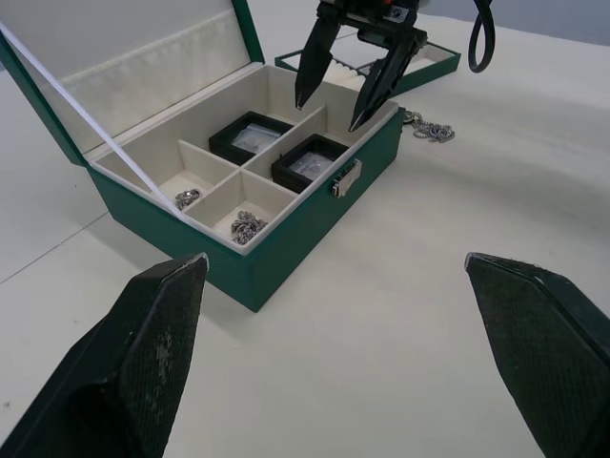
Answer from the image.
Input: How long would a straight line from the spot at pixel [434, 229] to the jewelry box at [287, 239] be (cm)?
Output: About 13.9 centimetres.
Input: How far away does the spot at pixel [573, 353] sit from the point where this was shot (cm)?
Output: Its depth is about 6.3 centimetres.
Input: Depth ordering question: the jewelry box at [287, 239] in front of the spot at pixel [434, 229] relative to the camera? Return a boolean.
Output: True
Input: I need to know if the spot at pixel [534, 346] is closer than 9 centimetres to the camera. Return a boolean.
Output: True
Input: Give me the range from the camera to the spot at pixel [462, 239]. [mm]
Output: I'd say 311 millimetres.
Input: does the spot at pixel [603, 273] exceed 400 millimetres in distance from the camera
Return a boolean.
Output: False
